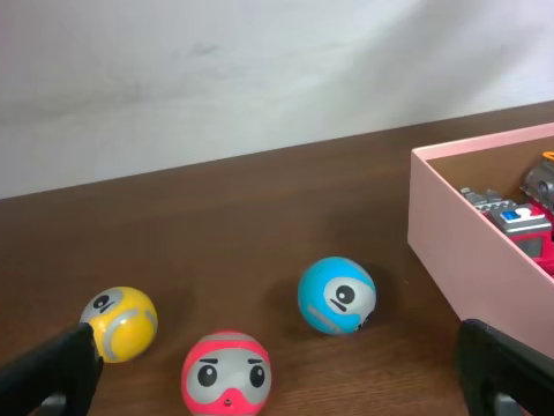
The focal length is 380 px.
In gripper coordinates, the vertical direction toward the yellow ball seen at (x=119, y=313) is down.
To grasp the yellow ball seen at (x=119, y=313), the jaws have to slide left.
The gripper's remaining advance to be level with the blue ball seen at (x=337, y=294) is 13.9 centimetres.
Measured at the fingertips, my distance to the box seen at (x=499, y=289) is 18.6 centimetres.
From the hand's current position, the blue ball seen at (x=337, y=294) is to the right.
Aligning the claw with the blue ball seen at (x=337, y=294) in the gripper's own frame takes 4.0 centimetres to the right and 9.7 centimetres down.
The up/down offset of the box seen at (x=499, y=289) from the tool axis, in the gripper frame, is 7.0 centimetres down.
